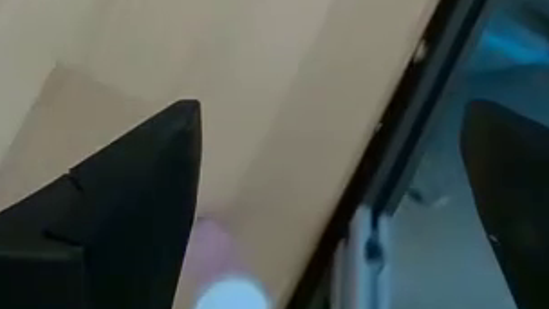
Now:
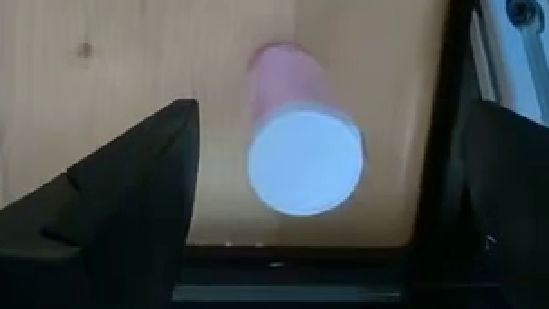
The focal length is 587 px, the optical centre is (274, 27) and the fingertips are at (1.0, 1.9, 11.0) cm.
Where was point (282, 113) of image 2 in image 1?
[215, 283]
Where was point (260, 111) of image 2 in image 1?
[201, 276]
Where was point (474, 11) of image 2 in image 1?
[342, 240]
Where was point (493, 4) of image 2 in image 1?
[357, 241]
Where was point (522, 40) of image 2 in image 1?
[368, 273]
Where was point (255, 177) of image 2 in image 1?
out of view
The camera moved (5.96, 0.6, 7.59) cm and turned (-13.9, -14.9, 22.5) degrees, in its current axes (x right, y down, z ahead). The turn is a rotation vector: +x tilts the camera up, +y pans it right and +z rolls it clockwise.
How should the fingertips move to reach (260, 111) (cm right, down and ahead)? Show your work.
In image 1: (201, 276)
Lens distortion: small
With the camera's turn undone = (201, 276) rotated by (13.9, 14.9, -22.5) degrees = (421, 106)
Disparity in x = 421 - 260 = 161 px
Pixels from centre = 421 - 274 = 147 px
Depth = (focal length * move right - pixels from centre * move ahead) / disparity = (587 * 5.96 - 147 * 7.59) / 161 = (3498.52 - 1115.73) / 161 = 2382.79 / 161 = 14.8 cm
Right of the camera = (x - centre x) * depth / focal length = (260 - 274) * 14.8 / 587 = -0.4 cm
Down from the camera = (y - centre y) * depth / focal length = (111 - 27) * 14.8 / 587 = 2.1 cm
Offset = (right, down, depth) - fingertips = (-0.4, 2.1, 14.8) - (1.0, 1.9, 11.0) = (-1.4, 0.2, 3.8) cm
If I closed now, would that point be between the fingertips? no
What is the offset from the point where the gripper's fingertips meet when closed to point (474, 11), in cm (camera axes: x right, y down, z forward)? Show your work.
In image 1: (342, 240)
Lens distortion: small
With the camera's turn undone = (342, 240) rotated by (13.9, 14.9, -22.5) degrees = (547, 29)
Disparity in x = 547 - 474 = 73 px
Pixels from centre = 547 - 274 = 273 px
Depth = (focal length * move right - pixels from centre * move ahead) / disparity = (587 * 5.96 - 273 * 7.59) / 73 = (3498.52 - 2072.07) / 73 = 1426.45 / 73 = 19.5 cm
Right of the camera = (x - centre x) * depth / focal length = (474 - 274) * 19.5 / 587 = 6.6 cm
Down from the camera = (y - centre y) * depth / focal length = (11 - 27) * 19.5 / 587 = -0.5 cm
Offset = (right, down, depth) - fingertips = (6.6, -0.5, 19.5) - (1.0, 1.9, 11.0) = (5.6, -2.4, 8.5) cm
If I closed now, would that point be between the fingertips? no
